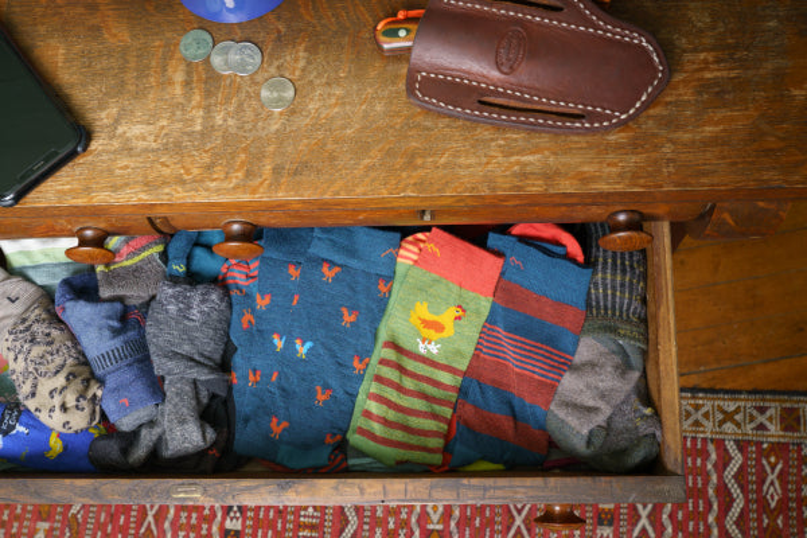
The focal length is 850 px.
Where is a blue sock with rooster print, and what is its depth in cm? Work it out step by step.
Position in the image: (318, 349)
Edges: (277, 462), (363, 227)
Size in pixels = √((363 − 277)² + (462 − 227)²) = 250 px
True size ≈ 19.8 cm
Depth = focal length × true size ÷ size in pixels = 850 × 19.8 ÷ 250 = 67.3 cm
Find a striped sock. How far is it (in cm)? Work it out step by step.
Position in the image: (424, 347)
Edges: (386, 463), (459, 240)
Size in pixels = √((459 − 386)² + (463 − 240)²) = 235 px
True size ≈ 18.6 cm
Depth = focal length × true size ÷ size in pixels = 850 × 18.6 ÷ 235 = 67.3 cm
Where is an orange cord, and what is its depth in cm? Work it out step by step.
Position in the image: (402, 16)
Edges: (375, 24), (425, 10)
Size in pixels = √((425 − 375)² + (24 − 10)²) = 52 px
True size ≈ 3.5 cm
Depth = focal length × true size ÷ size in pixels = 850 × 3.5 ÷ 52 = 57.2 cm
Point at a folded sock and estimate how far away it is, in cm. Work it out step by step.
Position in the image: (608, 369)
Edges: (603, 468), (605, 226)
Size in pixels = √((605 − 603)² + (468 − 226)²) = 242 px
True size ≈ 19.0 cm
Depth = focal length × true size ÷ size in pixels = 850 × 19.0 ÷ 242 = 66.7 cm
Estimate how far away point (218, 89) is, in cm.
59.2
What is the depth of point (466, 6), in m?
0.545
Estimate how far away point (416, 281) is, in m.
0.682
